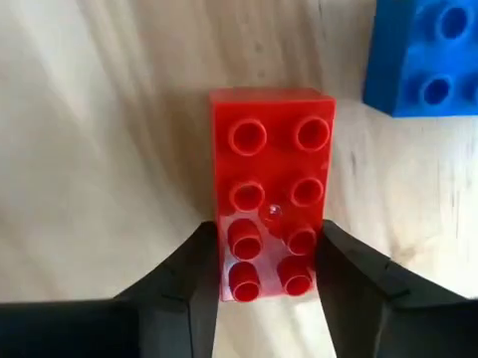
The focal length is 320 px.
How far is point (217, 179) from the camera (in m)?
0.086
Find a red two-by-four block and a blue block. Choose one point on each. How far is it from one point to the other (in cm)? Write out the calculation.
Red two-by-four block: pixel (272, 169), depth ~ 8.6 cm
Blue block: pixel (457, 54), depth ~ 8.9 cm
Difference across the image ~ 6.1 cm
Depth difference = 8.9 - 8.6 = 0.3 cm
Straight-line distance = sqrt(difference across the image**2 + depth difference**2) = sqrt(6.1**2 + 0.3**2) = 6.1 cm
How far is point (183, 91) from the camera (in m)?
0.105
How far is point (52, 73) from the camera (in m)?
0.098
